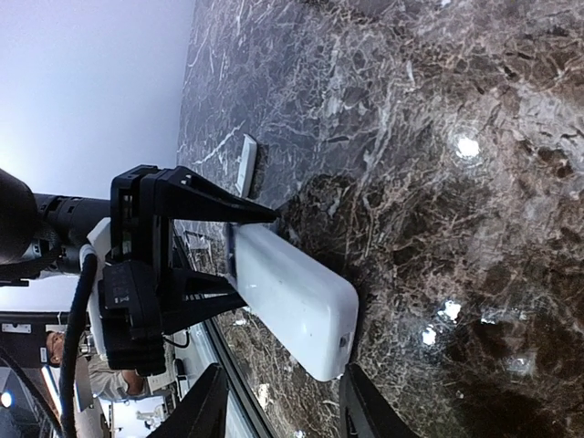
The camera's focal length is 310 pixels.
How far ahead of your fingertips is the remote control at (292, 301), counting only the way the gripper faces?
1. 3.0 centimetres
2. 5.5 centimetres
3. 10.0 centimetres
2
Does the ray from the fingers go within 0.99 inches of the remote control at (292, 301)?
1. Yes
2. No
1
